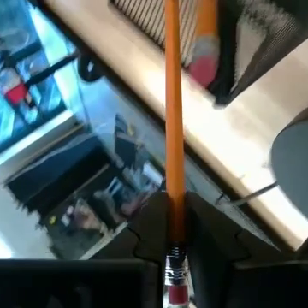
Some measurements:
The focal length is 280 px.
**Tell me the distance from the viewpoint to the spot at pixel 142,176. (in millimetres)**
3750 millimetres

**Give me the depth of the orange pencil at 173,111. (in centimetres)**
11.7 centimetres

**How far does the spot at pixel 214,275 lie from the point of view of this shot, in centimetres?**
6.7 centimetres

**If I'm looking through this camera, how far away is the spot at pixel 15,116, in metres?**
4.066 metres

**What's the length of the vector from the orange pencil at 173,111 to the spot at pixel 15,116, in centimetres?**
449.0 centimetres

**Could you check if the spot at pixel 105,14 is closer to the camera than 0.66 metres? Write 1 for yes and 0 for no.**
1

